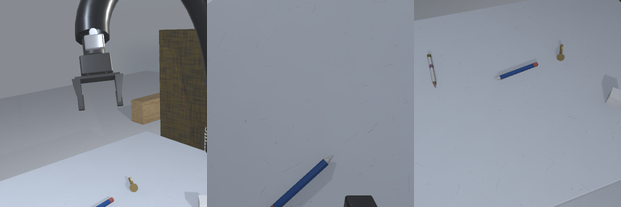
> Distance between the pen at (299, 186) and the spot at (266, 114) please
10.8 centimetres
> What is the distance between the camera and the pen at (299, 186)?
31.6 centimetres
> I'd like the distance from the camera to the spot at (360, 164).
34.1 centimetres
> Can you tell how far the spot at (351, 129) is from the camera?
35.0 centimetres
> What's the distance from my viewpoint to the spot at (400, 191)?
34.0 centimetres
> What is the direct line distance between the spot at (360, 164) and the spot at (387, 56)?
16.1 centimetres
> Along the viewing direction, how far away is the spot at (213, 4)?
36.4 centimetres
> camera to the spot at (387, 56) distance pls
37.7 centimetres
